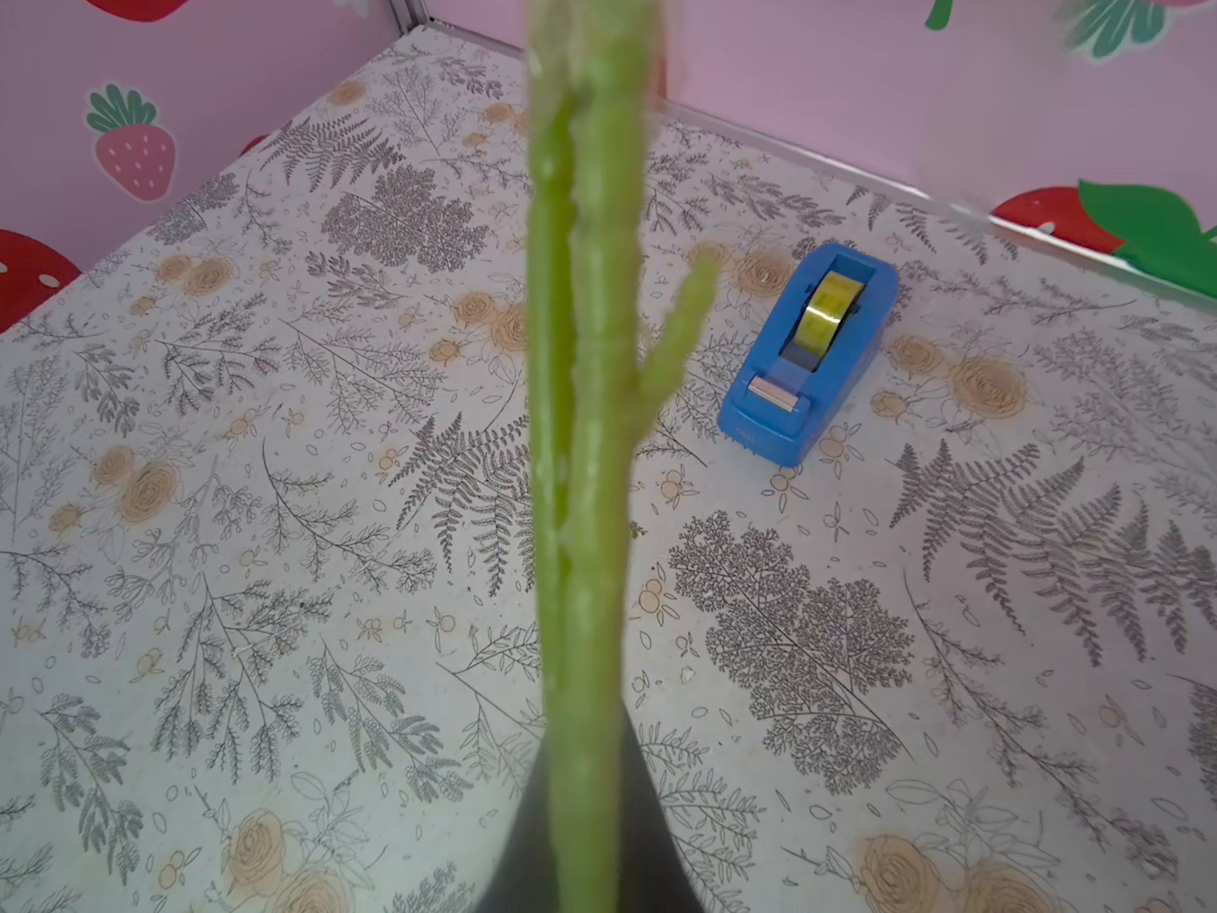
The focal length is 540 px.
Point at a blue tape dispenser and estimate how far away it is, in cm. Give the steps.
Position in the image: (810, 356)
Edges: (754, 451), (868, 256)
Apparent size = √((868 − 754)² + (451 − 256)²) = 226 px
True size ≈ 12.5 cm
Depth = focal length × true size ÷ apparent size = 540 × 12.5 ÷ 226 = 29.9 cm
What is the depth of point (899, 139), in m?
0.405
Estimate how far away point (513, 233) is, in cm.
43.0
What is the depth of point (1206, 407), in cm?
29.6
